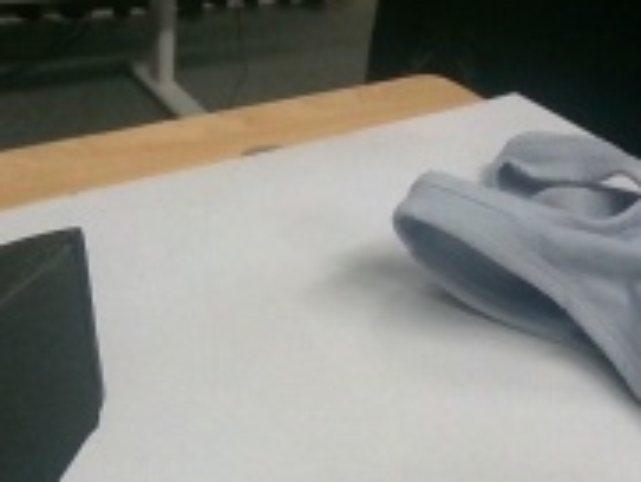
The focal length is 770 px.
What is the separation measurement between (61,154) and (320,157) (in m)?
0.173

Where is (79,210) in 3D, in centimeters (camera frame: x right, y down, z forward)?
(-13.4, -1.7, 44.9)

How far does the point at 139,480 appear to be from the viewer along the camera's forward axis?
12.02 inches

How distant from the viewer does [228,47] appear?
7.609 ft

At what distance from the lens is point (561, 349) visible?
400 mm

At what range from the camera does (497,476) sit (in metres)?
0.325

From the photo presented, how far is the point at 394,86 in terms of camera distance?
2.319 feet

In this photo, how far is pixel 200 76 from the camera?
6.991 ft

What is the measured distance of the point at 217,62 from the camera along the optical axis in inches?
87.61

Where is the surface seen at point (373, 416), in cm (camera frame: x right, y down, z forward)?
(2.5, 7.9, 34.6)

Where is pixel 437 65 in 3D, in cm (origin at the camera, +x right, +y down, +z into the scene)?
(23.8, -35.4, 153.2)

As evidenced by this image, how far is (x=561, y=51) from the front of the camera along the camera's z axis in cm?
113.3

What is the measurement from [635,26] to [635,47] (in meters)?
0.028

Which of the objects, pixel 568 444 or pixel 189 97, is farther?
pixel 189 97

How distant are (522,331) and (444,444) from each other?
0.099m

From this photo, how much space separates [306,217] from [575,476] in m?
0.222

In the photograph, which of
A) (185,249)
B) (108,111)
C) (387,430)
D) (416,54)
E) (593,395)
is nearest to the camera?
(387,430)

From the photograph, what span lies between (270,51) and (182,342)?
2.075 metres

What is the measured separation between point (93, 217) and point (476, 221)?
21.5 centimetres

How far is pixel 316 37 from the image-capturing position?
8.205 feet

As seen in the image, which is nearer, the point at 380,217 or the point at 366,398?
the point at 366,398

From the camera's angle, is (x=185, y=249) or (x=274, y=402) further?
(x=185, y=249)

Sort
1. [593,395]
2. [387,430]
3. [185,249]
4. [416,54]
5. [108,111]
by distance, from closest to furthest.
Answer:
[387,430]
[593,395]
[185,249]
[416,54]
[108,111]
